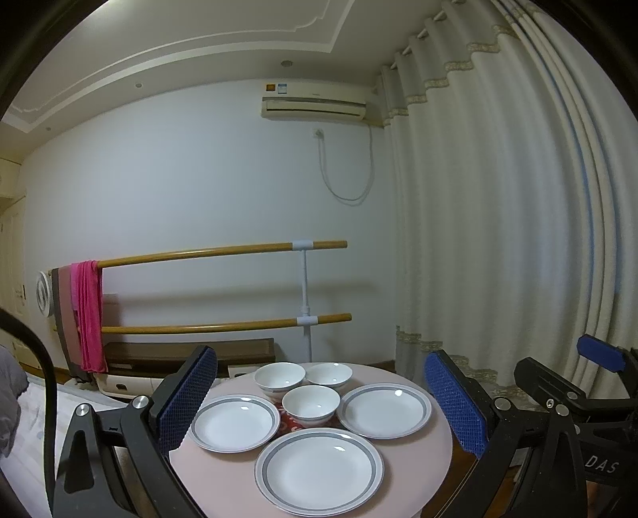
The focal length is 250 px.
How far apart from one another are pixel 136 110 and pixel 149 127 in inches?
12.49

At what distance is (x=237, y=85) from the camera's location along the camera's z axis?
5.701 feet

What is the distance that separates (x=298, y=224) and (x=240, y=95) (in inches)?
53.96

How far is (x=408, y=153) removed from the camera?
71.86 inches

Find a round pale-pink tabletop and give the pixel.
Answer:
[419,446]

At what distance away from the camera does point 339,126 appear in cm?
202.2

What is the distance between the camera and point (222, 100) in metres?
1.735

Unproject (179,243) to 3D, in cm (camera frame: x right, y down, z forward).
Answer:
(-115.6, -29.8, 182.1)

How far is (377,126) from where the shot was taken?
6.876 ft

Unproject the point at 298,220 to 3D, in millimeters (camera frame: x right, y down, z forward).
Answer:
(-187, -484, 2045)

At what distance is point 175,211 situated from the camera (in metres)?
1.783

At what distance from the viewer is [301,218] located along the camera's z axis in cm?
205.0

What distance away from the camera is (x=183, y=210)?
1799mm

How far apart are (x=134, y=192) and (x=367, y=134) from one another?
217.2cm

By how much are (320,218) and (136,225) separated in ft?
5.275
